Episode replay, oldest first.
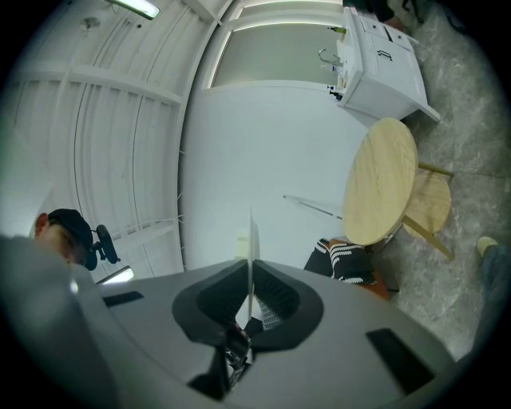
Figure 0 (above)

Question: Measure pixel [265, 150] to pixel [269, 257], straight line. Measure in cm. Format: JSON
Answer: {"estimate_cm": 125}

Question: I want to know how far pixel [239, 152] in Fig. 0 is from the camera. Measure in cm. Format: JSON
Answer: {"estimate_cm": 127}

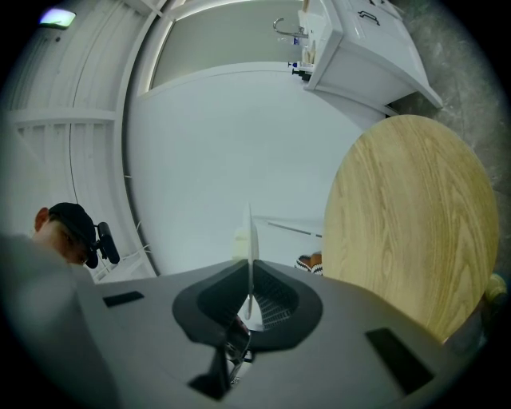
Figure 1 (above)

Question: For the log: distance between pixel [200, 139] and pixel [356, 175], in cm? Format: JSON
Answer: {"estimate_cm": 99}

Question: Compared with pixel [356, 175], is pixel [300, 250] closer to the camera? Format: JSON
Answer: {"estimate": false}

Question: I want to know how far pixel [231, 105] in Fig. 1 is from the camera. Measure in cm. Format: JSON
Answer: {"estimate_cm": 72}

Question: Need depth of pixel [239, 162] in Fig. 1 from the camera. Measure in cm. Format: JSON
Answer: {"estimate_cm": 85}

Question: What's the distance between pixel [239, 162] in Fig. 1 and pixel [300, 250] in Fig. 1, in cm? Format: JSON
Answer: {"estimate_cm": 90}

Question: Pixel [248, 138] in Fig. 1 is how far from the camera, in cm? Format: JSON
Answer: {"estimate_cm": 78}

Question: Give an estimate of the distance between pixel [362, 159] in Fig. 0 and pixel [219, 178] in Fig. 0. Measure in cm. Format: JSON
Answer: {"estimate_cm": 137}

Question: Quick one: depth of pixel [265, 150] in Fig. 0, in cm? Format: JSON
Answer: {"estimate_cm": 117}

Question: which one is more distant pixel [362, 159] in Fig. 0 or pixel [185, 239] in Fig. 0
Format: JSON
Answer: {"estimate": "pixel [185, 239] in Fig. 0"}

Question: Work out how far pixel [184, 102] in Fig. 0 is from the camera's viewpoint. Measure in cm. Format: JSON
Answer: {"estimate_cm": 124}

